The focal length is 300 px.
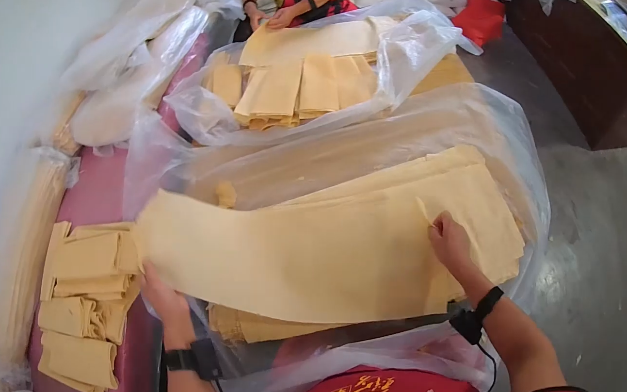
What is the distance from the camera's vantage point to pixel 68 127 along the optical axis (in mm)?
743

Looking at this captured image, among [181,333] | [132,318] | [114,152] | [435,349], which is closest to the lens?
[181,333]

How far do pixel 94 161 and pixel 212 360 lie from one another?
76.9 centimetres

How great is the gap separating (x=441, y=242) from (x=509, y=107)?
603 millimetres

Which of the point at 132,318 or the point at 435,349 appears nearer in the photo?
the point at 435,349

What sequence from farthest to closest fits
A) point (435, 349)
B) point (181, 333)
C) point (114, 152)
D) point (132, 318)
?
1. point (114, 152)
2. point (132, 318)
3. point (435, 349)
4. point (181, 333)

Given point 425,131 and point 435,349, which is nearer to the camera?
point 435,349

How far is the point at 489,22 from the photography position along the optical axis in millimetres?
1596

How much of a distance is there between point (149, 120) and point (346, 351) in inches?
29.05

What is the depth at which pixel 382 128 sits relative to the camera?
0.81 m

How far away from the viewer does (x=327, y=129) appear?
805mm

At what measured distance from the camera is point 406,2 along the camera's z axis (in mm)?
1060

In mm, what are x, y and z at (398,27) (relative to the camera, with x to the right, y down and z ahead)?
(327, -632, 963)

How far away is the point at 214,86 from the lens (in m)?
0.98

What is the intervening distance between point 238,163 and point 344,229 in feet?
1.17

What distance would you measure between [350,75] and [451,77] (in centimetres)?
36.4

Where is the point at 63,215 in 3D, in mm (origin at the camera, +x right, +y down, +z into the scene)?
(-802, 82, 704)

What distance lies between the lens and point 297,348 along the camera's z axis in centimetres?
57.3

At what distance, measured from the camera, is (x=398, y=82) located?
0.83 m

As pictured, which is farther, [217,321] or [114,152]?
[114,152]

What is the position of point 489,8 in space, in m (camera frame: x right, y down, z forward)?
(1.374, -1.398, 1.643)

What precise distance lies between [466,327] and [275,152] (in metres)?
0.63

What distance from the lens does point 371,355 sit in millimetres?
476
